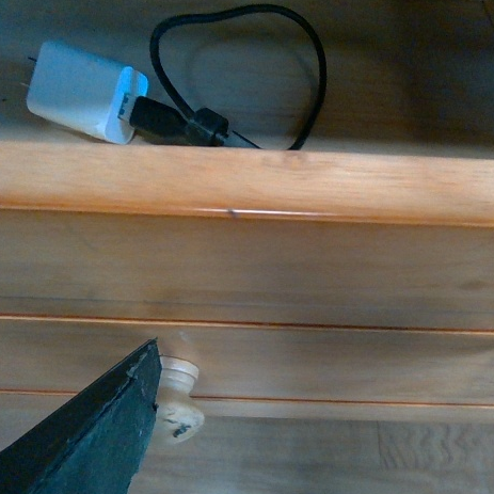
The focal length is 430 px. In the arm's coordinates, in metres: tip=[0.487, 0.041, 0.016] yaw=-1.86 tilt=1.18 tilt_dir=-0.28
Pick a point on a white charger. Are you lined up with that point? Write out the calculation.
White charger: at (80, 89)
Spot straight below the gripper: (326, 350)
Error right in the picture ~ -0.113 m
Error up in the picture ~ 0.144 m
Picture right, in the arm's axes = (cos(yaw), sin(yaw)) = (cos(-1.86), sin(-1.86)) = (-0.285, -0.958)
Picture up, in the arm's axes = (-sin(yaw), cos(yaw)) = (0.958, -0.285)
Move = error right * picture right + error up * picture up = -0.113 * (-0.285, -0.958) + 0.144 * (0.958, -0.285) = (0.170, 0.067) m
New position = tip + move = (0.487, 0.041) + (0.170, 0.067) = (0.657, 0.108) m
Length of the move = sqrt(0.170**2 + 0.067**2) = 0.183 m
Lined up (within 0.02 m)? 0.183 >= 0.02, so no
